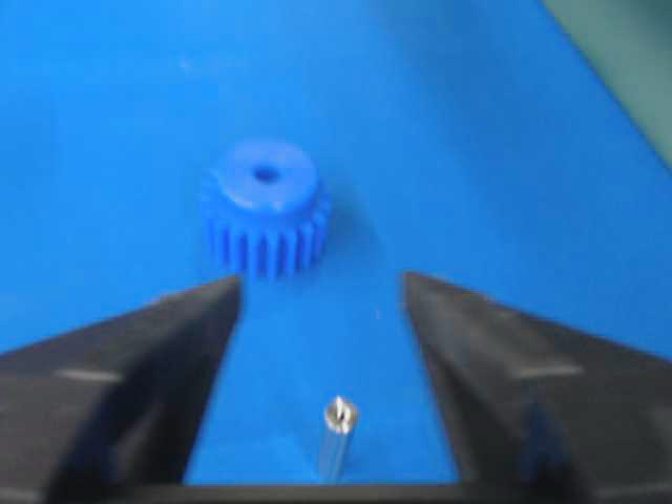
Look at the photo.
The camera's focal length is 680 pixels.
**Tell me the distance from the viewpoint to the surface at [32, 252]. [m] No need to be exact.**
approx. 0.34 m

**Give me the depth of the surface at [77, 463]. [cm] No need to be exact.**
approx. 8 cm

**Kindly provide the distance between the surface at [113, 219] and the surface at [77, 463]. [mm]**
approx. 294 mm

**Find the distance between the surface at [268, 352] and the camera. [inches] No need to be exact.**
approx. 12 in

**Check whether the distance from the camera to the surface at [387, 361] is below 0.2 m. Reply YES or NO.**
NO

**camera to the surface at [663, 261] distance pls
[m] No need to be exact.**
approx. 0.37 m

